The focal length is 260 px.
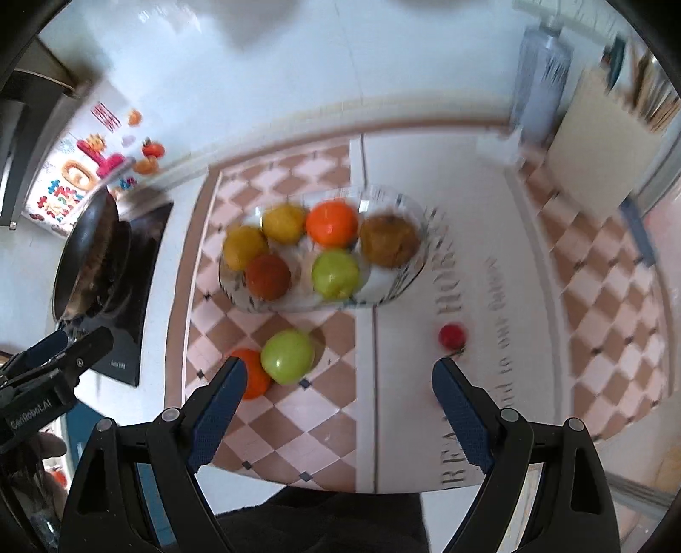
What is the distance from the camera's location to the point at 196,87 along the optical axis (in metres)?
0.30

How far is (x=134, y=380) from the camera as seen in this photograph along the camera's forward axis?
361 millimetres

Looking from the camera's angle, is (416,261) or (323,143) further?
(323,143)

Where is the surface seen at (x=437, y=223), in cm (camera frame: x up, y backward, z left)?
(8.5, -31.9, -12.9)

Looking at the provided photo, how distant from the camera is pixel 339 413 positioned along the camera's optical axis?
27.5 cm

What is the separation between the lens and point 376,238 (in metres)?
0.26

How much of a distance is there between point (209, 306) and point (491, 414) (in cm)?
38.7

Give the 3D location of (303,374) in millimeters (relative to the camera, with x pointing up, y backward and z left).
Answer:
(-91, -269, 37)

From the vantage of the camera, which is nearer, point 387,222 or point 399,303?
point 387,222

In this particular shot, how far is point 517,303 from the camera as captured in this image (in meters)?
0.26

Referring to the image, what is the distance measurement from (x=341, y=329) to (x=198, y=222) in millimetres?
341

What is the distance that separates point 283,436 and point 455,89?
0.59 meters

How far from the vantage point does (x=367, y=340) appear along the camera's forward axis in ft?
0.97

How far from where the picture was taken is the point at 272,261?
29.7 centimetres

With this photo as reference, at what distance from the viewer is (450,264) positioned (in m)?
0.30

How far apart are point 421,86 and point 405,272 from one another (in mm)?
333

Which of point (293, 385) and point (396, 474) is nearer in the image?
point (396, 474)
